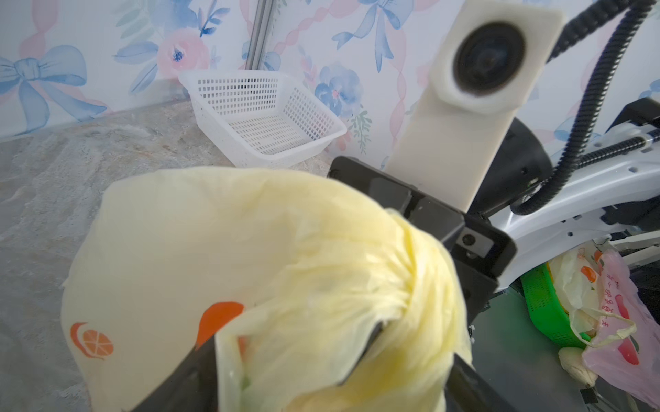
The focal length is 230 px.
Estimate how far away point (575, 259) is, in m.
0.633
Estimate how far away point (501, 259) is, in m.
0.111
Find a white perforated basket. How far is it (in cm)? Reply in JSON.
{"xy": [260, 116], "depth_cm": 66.6}
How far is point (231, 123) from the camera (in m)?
0.596
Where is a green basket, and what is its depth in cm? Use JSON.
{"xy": [548, 316], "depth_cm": 62.4}
